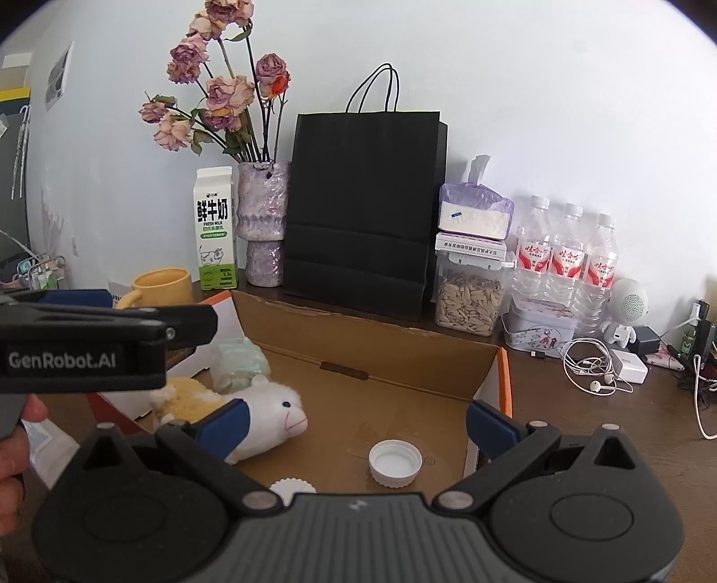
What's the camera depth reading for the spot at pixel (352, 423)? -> 302 mm
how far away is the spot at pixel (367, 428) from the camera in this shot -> 298 mm
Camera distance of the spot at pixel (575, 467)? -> 60 mm
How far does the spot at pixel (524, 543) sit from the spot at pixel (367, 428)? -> 265 mm
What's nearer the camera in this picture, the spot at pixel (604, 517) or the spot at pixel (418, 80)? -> The spot at pixel (604, 517)
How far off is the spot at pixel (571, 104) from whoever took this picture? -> 389 mm
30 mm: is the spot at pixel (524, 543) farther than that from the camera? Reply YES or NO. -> YES
